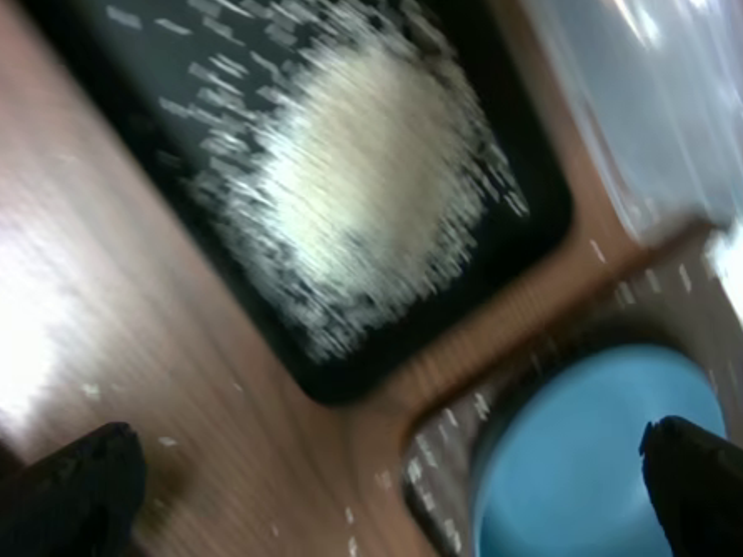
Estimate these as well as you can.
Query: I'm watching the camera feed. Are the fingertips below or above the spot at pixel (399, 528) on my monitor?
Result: above
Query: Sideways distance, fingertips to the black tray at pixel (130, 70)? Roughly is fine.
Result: 125 millimeters to the left
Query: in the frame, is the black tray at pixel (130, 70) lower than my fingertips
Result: no
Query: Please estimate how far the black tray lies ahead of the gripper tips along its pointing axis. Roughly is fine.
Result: approximately 202 millimeters
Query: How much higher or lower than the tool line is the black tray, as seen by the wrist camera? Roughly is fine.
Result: 39 millimeters up
